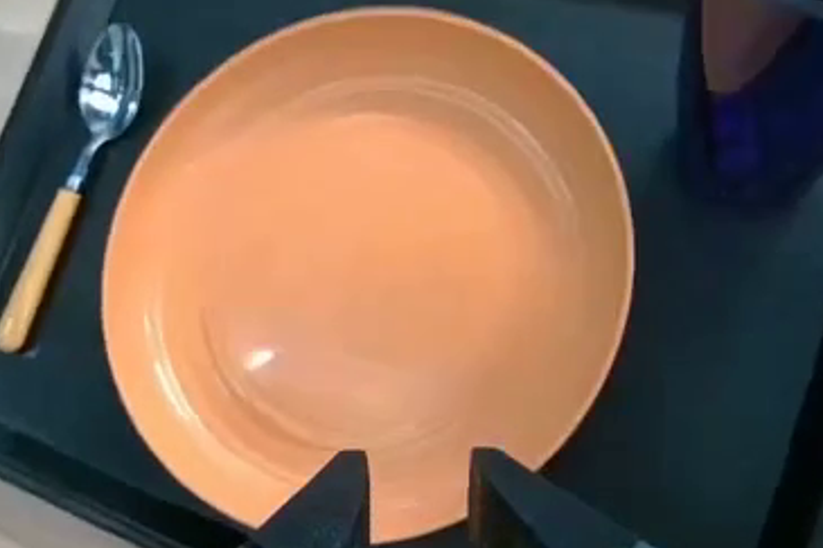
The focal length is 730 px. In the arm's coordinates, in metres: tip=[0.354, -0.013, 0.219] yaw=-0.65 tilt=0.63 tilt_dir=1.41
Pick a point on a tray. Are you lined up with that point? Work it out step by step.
Tray: pixel (715, 449)
Spot straight below the gripper: (551, 485)
Gap right in the picture ≈ 0.068 m
Gap up in the picture ≈ 0.014 m
Picture right, in the arm's axes = (cos(yaw), sin(yaw)) = (cos(-0.65), sin(-0.65)) = (0.796, -0.605)
Picture up, in the arm's axes = (-sin(yaw), cos(yaw)) = (0.605, 0.796)
Move = gap right × picture right + gap up × picture up = 0.068 × (0.796, -0.605) + 0.014 × (0.605, 0.796) = (0.063, -0.030) m
Goal = tip + move = (0.354, -0.013) + (0.063, -0.030) = (0.417, -0.043) m
Distance to move = √(0.063² + (-0.030)²) = 0.070 m
Lined up (within 0.02 m)? 0.070 ≥ 0.02, so no
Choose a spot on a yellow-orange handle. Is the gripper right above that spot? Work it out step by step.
Yellow-orange handle: pixel (14, 328)
Spot straight below the gripper: (551, 485)
Gap right in the picture ≈ -0.287 m
Gap up in the picture ≈ 0.087 m
Picture right, in the arm's axes = (cos(yaw), sin(yaw)) = (cos(-0.65), sin(-0.65)) = (0.796, -0.605)
Picture up, in the arm's axes = (-sin(yaw), cos(yaw)) = (0.605, 0.796)
Move = gap right × picture right + gap up × picture up = -0.287 × (0.796, -0.605) + 0.087 × (0.605, 0.796) = (-0.176, 0.243) m
Goal = tip + move = (0.354, -0.013) + (-0.176, 0.243) = (0.178, 0.230) m
Distance to move = √((-0.176)² + 0.243²) = 0.300 m
Lined up (within 0.02 m)? 0.300 ≥ 0.02, so no
